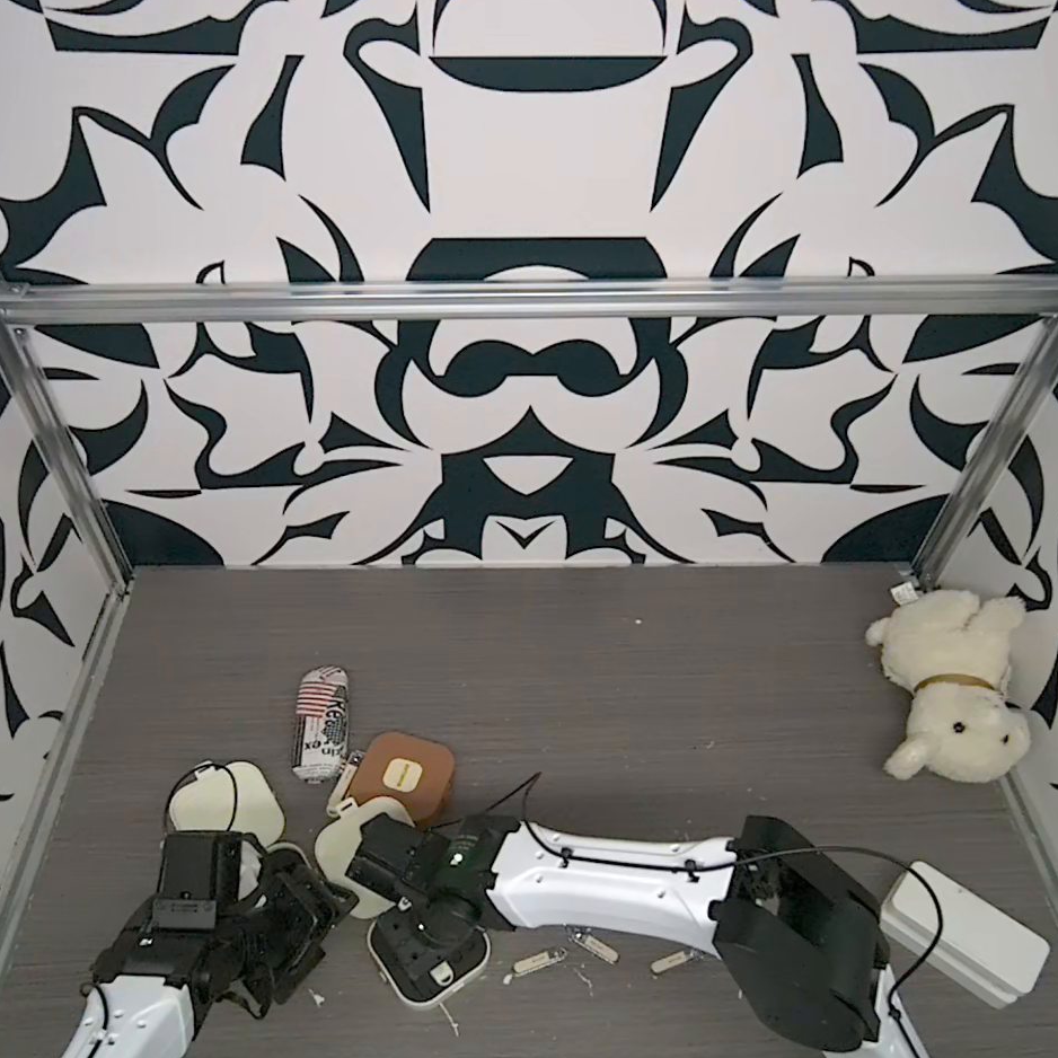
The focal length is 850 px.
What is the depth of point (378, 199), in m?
0.876
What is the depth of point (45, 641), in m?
1.111
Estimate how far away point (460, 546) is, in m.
1.251
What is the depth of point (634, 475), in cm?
115.1
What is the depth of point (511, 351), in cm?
101.1
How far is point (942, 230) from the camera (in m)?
0.909
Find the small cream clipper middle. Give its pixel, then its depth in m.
(594, 945), 0.880 m
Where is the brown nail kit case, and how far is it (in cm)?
(417, 769), 99.8 cm
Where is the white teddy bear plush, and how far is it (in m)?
(950, 652), 1.030 m
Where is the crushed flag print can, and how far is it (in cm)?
(322, 724), 101.7 cm
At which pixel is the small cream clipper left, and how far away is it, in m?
(531, 963), 0.877 m
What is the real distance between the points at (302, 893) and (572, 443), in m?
0.661
